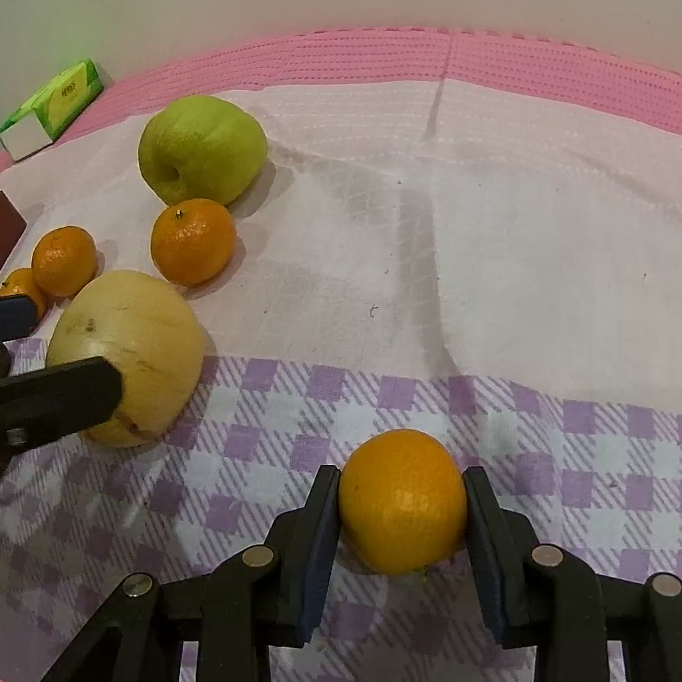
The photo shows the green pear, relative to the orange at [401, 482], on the left.
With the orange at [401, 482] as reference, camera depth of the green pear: farther.
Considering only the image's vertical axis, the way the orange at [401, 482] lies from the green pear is down.
